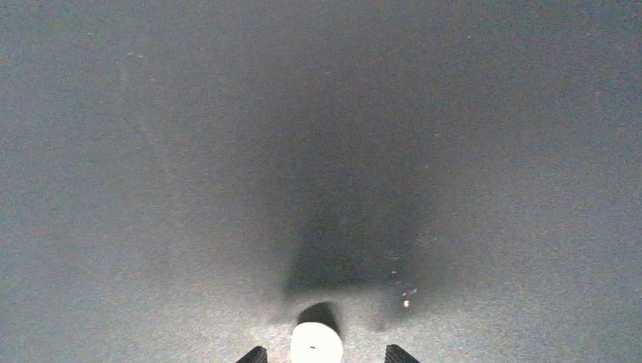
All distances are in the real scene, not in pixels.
need distance pixel (31, 51) to pixel (359, 247)
No need to be exact. Spell it out. One hundred forty-six millimetres.
Pixel (595, 276) is how far from the camera? No need to be exact. Spell it out. One hundred fifteen millimetres.
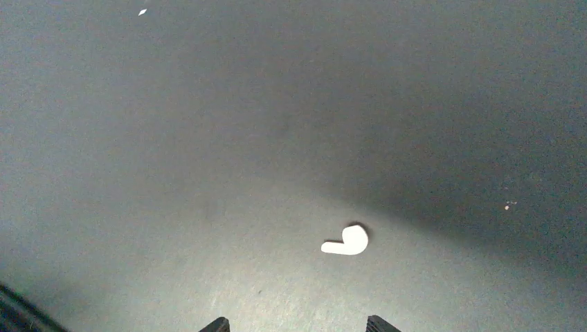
need distance pixel (435, 25) to pixel (236, 200)
No need to be exact. Spell it out. Two hundred one millimetres.
Pixel (435, 25) is how far from the camera? No need to be exact. Spell it out. Two hundred eighteen millimetres.
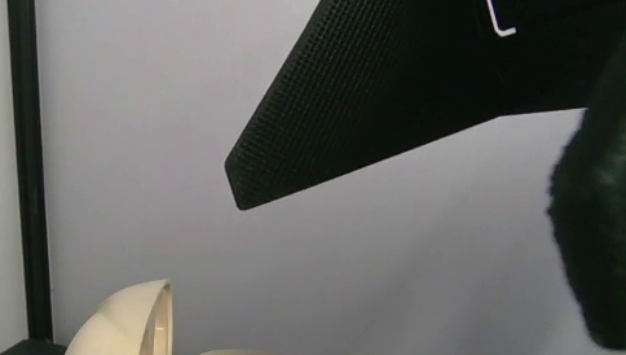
need distance pixel (201, 31) to pixel (269, 323)
No need to be exact. Spell it out. Four hundred two millimetres.
Pixel (530, 188) is how far from the camera? No need to be exact. Spell it out. Six hundred sixty-nine millimetres.
